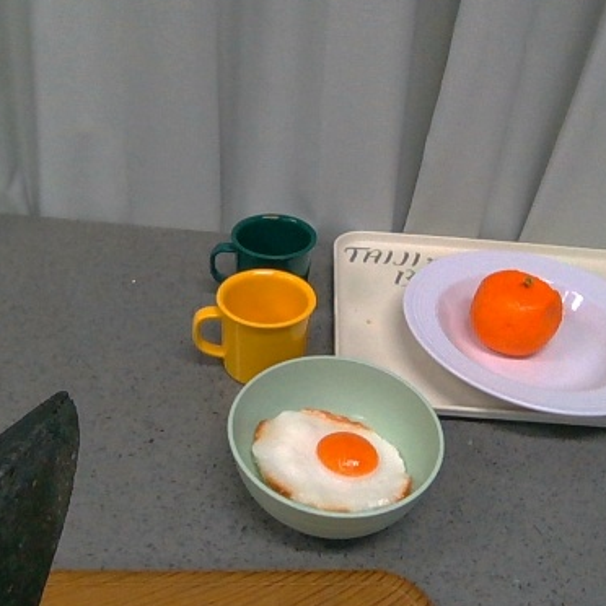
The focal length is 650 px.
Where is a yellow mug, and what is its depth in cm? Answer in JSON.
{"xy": [264, 305], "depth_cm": 54.1}
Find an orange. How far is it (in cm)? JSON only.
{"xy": [515, 308], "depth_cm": 53.2}
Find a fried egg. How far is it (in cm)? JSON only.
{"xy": [320, 458], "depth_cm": 42.7}
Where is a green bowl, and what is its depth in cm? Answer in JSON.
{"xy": [347, 386], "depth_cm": 46.6}
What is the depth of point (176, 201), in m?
0.72
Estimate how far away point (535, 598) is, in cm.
37.8
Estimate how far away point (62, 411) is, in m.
0.09
